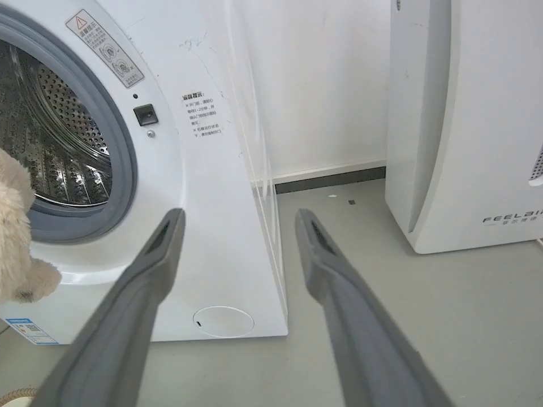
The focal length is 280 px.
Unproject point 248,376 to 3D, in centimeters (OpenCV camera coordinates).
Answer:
(-4.3, 32.6, 51.9)

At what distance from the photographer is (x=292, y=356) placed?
0.542 metres

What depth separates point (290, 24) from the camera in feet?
2.207

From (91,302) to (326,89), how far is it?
2.460 feet

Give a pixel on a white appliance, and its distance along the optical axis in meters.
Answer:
(485, 112), 0.461 meters

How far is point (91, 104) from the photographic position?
28.5 centimetres

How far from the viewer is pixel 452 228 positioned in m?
0.619

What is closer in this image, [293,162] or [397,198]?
[397,198]

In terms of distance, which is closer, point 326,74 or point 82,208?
point 82,208

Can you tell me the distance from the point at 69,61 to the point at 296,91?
60.4 cm

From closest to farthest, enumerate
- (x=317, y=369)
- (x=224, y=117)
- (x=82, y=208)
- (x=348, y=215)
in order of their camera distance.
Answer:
(x=224, y=117) < (x=82, y=208) < (x=317, y=369) < (x=348, y=215)

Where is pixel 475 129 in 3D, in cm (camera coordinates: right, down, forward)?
(32.2, -11.8, 47.7)

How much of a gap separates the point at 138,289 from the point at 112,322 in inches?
0.44

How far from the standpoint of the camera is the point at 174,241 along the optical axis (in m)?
0.091

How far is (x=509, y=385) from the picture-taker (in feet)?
1.505

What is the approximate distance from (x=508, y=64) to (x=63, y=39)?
0.571 meters

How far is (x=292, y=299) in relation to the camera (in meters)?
0.642

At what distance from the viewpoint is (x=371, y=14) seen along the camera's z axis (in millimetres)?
669
